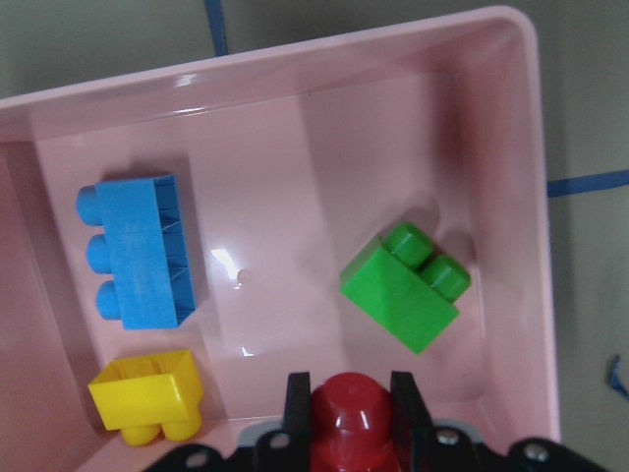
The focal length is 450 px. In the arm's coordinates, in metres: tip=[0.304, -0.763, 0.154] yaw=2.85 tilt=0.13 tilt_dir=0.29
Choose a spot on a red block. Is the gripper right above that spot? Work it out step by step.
Red block: pixel (353, 424)
Where the gripper would land: (351, 403)
Gap right in the picture ≈ 0.002 m
Gap up in the picture ≈ 0.008 m (measured in the arm's xy plane; from this camera angle, the point appears below the landing spot)
Picture right, in the arm's axes = (cos(yaw), sin(yaw)) = (cos(2.85), sin(2.85)) = (-0.958, 0.287)
Picture up, in the arm's axes = (-sin(yaw), cos(yaw)) = (-0.287, -0.958)
Move = gap right × picture right + gap up × picture up = 0.002 × (-0.958, 0.287) + 0.008 × (-0.287, -0.958) = (-0.004, -0.007) m
New position = tip + move = (0.304, -0.763) + (-0.004, -0.007) = (0.300, -0.770) m
Length of the move = √((-0.004)² + (-0.007)²) = 0.008 m
Lined up (within 0.02 m)? 0.008 < 0.02, so yes
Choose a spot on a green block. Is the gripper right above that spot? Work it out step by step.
Green block: pixel (403, 289)
Where the gripper would land: (351, 403)
Gap right in the picture ≈ 0.026 m
Gap up in the picture ≈ 0.009 m
Picture right, in the arm's axes = (cos(yaw), sin(yaw)) = (cos(2.85), sin(2.85)) = (-0.958, 0.287)
Picture up, in the arm's axes = (-sin(yaw), cos(yaw)) = (-0.287, -0.958)
Move = gap right × picture right + gap up × picture up = 0.026 × (-0.958, 0.287) + 0.009 × (-0.287, -0.958) = (-0.027, -0.001) m
New position = tip + move = (0.304, -0.763) + (-0.027, -0.001) = (0.277, -0.764) m
Length of the move = √((-0.027)² + (-0.001)²) = 0.027 m
Lined up (within 0.02 m)? 0.027 ≥ 0.02, so no
